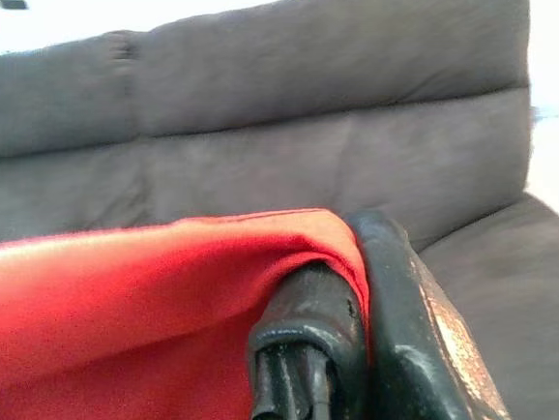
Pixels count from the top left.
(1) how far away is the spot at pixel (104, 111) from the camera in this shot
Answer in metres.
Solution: 0.789
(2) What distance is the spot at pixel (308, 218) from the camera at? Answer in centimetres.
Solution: 7.2
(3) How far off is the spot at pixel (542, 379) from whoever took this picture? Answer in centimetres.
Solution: 37.6
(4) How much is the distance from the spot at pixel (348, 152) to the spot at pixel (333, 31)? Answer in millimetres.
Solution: 192
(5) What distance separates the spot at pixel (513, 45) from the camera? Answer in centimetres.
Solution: 59.0
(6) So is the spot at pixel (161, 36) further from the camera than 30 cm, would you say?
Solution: yep
